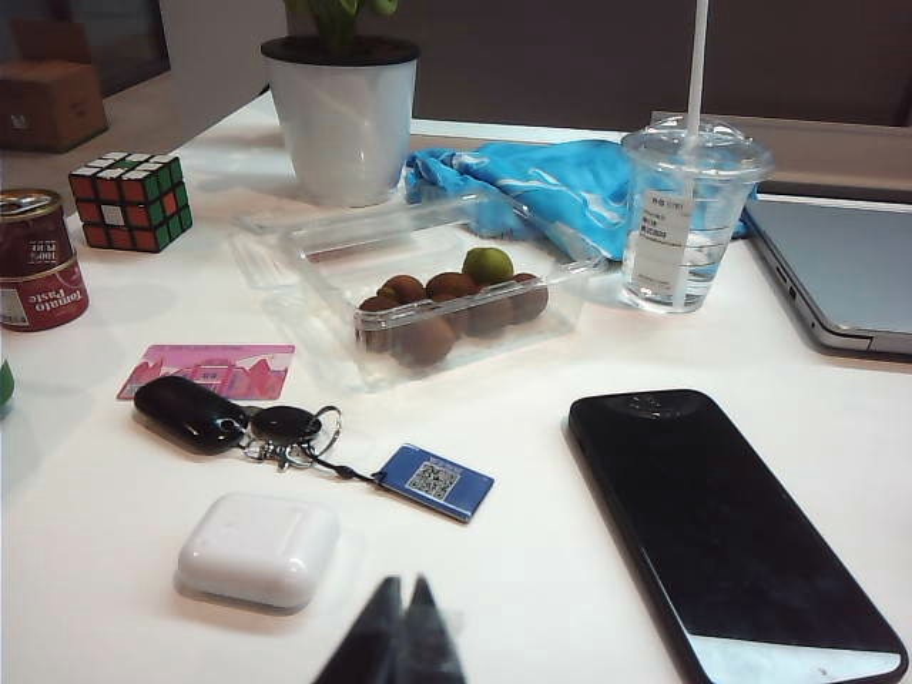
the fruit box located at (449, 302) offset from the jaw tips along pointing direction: 24.0cm.
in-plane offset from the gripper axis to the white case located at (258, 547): Left by 7.0cm and down by 10.4cm.
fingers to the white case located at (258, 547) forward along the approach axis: 10.9cm.
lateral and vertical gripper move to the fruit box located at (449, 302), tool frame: Left by 0.3cm and down by 6.5cm.
